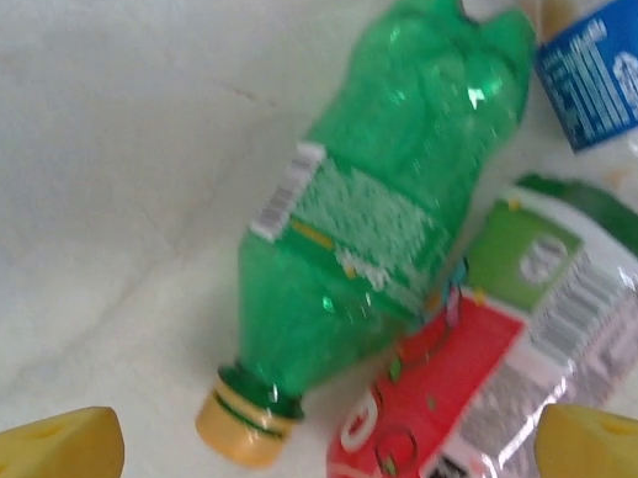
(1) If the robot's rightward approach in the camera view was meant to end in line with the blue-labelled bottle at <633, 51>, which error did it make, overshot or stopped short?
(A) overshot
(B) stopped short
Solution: (B)
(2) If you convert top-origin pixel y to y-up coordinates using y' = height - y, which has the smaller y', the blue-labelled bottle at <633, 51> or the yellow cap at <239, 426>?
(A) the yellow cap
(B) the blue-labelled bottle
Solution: (A)
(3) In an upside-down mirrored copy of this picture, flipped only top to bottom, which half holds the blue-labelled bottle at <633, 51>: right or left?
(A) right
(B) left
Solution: (A)
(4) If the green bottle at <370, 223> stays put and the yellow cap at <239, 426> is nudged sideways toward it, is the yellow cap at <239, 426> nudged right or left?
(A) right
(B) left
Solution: (A)
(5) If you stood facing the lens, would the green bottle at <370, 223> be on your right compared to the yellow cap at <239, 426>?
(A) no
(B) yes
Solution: (A)
